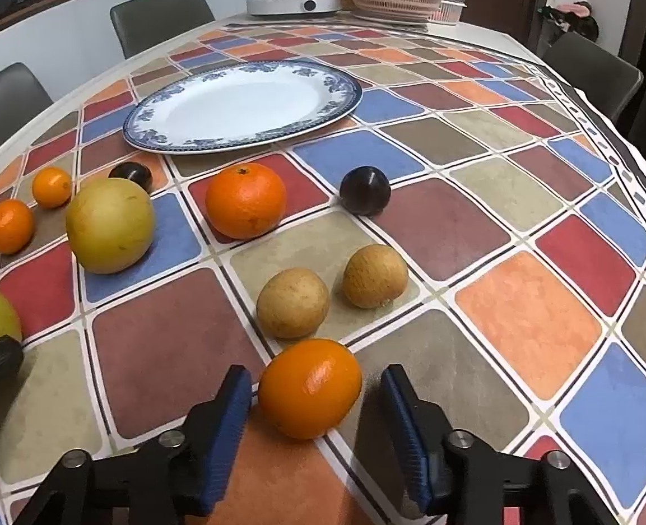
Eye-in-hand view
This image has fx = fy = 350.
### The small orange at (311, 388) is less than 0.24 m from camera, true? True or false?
True

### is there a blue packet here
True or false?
False

